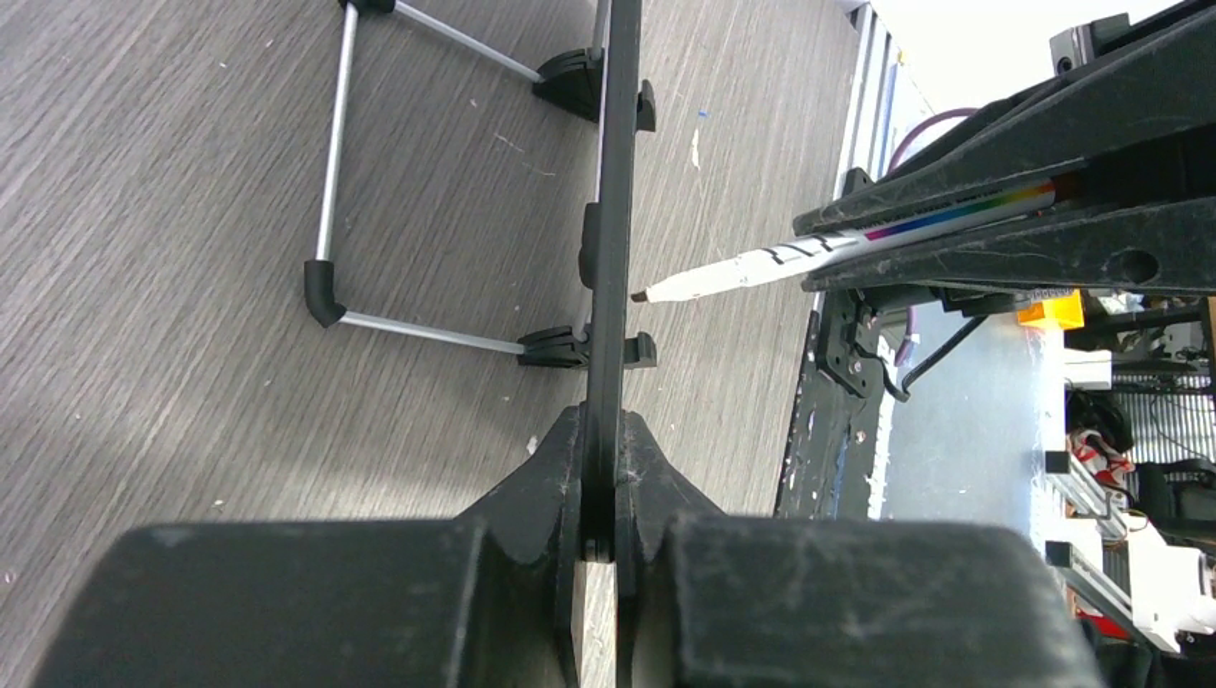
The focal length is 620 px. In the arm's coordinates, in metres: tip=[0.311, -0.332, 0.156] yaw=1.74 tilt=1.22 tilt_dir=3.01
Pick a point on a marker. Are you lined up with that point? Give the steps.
Marker: pixel (762, 265)
Going straight down, the gripper lands at: (391, 453)
Error right in the picture ≈ 0.049 m
Error up in the picture ≈ 0.046 m
Picture right, in the arm's axes = (cos(yaw), sin(yaw)) = (cos(1.74), sin(1.74)) = (-0.168, 0.986)
Picture up, in the arm's axes = (-sin(yaw), cos(yaw)) = (-0.986, -0.168)
Move = error right · picture right + error up · picture up = 0.049 · (-0.168, 0.986) + 0.046 · (-0.986, -0.168) = (-0.054, 0.041) m
New position = tip + move = (0.311, -0.332) + (-0.054, 0.041) = (0.257, -0.291) m
Length of the move = √((-0.054)² + 0.041²) = 0.068 m
Lined up (within 0.02 m)? 0.068 ≥ 0.02, so no
